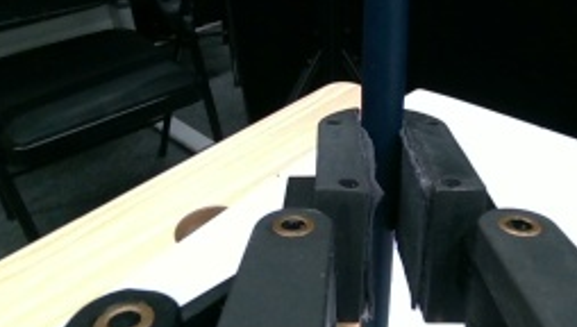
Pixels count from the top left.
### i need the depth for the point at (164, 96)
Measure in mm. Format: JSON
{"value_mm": 996}

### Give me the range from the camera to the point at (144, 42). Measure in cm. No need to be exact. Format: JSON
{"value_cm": 118}

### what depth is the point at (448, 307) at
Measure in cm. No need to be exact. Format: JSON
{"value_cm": 8}

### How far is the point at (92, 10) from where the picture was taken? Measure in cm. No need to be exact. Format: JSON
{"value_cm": 149}

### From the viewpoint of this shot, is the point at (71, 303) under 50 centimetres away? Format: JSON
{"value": true}

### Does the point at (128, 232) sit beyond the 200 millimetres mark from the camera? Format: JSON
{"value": true}

